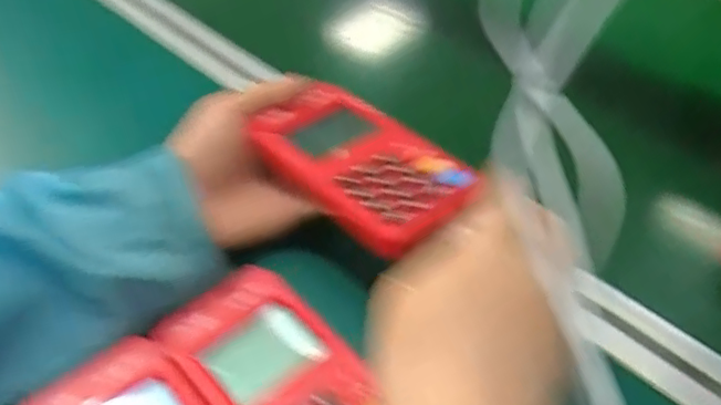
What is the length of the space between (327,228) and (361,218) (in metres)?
0.059

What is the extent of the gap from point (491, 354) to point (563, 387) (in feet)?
0.102

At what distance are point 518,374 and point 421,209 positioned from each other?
0.302 feet

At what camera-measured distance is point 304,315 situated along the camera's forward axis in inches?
12.86

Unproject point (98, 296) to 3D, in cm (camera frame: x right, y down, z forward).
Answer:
(-12.7, 4.5, 31.1)

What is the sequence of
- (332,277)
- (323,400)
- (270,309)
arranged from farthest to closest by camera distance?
(332,277) > (270,309) > (323,400)

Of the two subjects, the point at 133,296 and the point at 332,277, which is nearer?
the point at 133,296

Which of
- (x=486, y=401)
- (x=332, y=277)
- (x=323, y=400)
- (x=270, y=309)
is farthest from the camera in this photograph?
(x=332, y=277)

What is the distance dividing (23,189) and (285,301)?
147mm

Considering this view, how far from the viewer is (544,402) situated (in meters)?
0.263

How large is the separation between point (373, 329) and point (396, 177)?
0.296 ft

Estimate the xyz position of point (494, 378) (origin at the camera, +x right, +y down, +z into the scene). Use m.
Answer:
(0.056, 0.074, 0.268)

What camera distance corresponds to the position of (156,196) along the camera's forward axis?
33.2 cm

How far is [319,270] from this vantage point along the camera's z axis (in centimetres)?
38.6

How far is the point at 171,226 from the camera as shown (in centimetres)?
32.6

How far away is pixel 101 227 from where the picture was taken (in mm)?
322

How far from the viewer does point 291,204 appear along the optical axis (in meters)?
0.375

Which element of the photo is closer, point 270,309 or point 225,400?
point 225,400

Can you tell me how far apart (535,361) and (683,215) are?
0.725 feet

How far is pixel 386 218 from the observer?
12.47 inches

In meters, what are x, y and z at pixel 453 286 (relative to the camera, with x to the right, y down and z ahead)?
(0.040, 0.036, 0.275)

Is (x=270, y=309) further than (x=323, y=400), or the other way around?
(x=270, y=309)

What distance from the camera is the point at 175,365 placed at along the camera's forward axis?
309 millimetres
